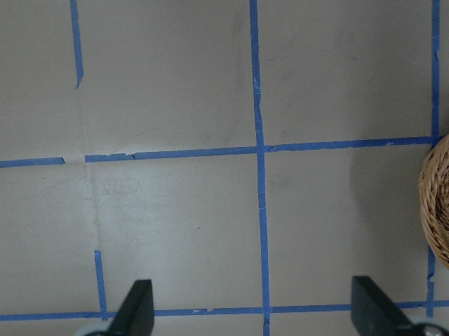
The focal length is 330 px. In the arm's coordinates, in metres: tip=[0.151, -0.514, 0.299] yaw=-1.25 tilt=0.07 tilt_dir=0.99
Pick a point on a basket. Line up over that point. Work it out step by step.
Basket: pixel (433, 176)
Spot straight below the gripper: (244, 196)
Offset right in the picture ≈ 0.217 m
Offset up in the picture ≈ 0.030 m
Picture right, in the arm's axes = (cos(yaw), sin(yaw)) = (cos(-1.25), sin(-1.25)) = (0.315, -0.949)
Picture up, in the arm's axes = (-sin(yaw), cos(yaw)) = (0.949, 0.315)
Move = offset right * picture right + offset up * picture up = 0.217 * (0.315, -0.949) + 0.030 * (0.949, 0.315) = (0.097, -0.196) m
New position = tip + move = (0.151, -0.514) + (0.097, -0.196) = (0.248, -0.710) m
Distance to move = sqrt(0.097^2 + (-0.196)^2) = 0.219 m
Lined up before moving (within 0.02 m)? 0.219 >= 0.02, so no
